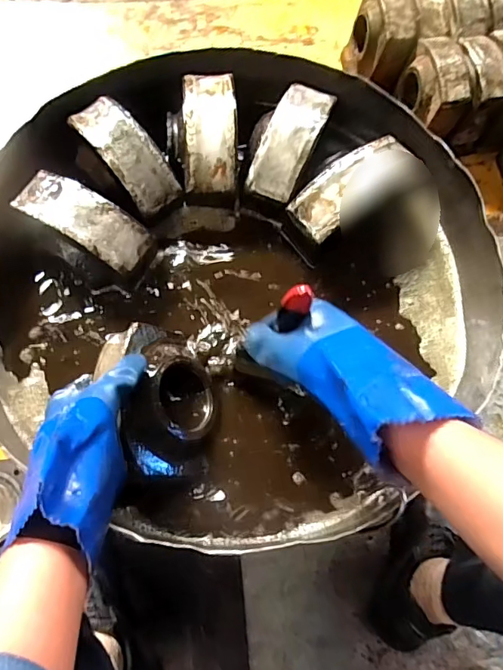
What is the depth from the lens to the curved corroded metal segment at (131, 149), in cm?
57.8
